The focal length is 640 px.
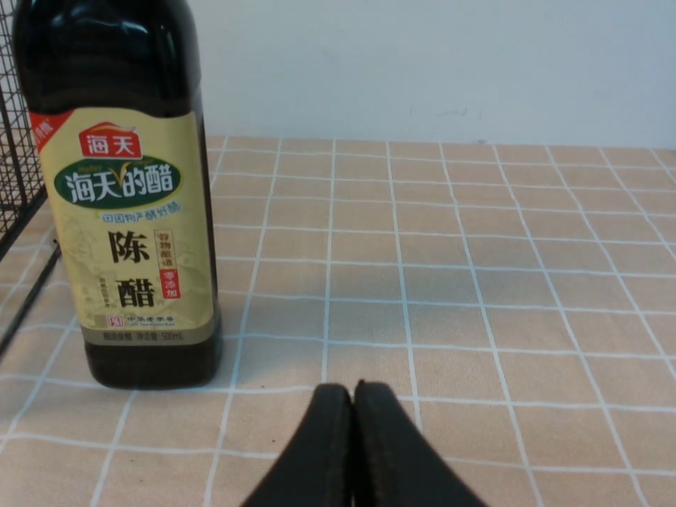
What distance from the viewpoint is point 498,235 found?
1.538ft

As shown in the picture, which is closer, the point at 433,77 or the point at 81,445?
the point at 81,445

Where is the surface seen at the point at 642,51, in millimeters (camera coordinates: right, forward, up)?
(257, 548, 171)

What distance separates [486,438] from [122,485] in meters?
0.172

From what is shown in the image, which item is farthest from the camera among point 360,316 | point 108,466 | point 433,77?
point 433,77

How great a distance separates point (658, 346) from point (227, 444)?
0.253 meters

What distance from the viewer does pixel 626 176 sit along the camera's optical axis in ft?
1.826

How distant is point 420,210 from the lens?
19.41 inches

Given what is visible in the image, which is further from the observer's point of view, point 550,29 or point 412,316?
point 550,29

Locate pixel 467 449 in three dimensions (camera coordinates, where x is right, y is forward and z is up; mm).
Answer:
(63, 308, -95)

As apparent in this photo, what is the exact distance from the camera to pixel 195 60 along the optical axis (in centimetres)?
25.3

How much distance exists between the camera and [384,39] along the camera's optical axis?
1.776 ft

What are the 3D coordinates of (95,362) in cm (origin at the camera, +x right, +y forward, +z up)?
(-12.0, 31.6, -5.4)

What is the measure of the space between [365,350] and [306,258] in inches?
3.83

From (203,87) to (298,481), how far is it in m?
0.528

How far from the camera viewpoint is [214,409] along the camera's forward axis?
32.0 centimetres

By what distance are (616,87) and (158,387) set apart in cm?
46.5

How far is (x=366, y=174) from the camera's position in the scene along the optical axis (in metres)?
0.538

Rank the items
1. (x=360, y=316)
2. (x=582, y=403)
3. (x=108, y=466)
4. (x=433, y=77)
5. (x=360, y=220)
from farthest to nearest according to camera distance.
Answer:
1. (x=433, y=77)
2. (x=360, y=220)
3. (x=360, y=316)
4. (x=582, y=403)
5. (x=108, y=466)

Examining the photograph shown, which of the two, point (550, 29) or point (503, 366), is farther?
point (550, 29)

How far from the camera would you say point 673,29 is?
536 mm

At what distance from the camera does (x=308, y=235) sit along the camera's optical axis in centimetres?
45.8

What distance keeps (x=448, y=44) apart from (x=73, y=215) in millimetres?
381
